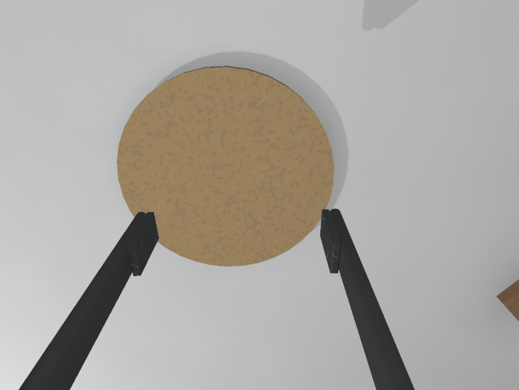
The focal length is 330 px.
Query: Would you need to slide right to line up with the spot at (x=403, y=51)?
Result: Yes.
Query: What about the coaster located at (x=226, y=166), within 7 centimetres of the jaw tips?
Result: Yes.
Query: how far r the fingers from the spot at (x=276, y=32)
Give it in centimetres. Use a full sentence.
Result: The Euclidean distance from the gripper fingertips to the spot at (x=276, y=32) is 7.9 centimetres.
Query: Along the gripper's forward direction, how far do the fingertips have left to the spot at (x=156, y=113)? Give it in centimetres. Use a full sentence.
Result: The fingertips would come level with the spot at (x=156, y=113) after a forward move of 4.3 centimetres.
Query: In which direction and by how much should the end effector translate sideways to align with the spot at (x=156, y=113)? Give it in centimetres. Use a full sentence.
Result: With respect to the gripper tips, the lateral displacement of the spot at (x=156, y=113) is 3.8 centimetres left.
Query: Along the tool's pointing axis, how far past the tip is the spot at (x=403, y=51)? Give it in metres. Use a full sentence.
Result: The along-axis distance from the fingertips to the spot at (x=403, y=51) works out to 0.050 metres.
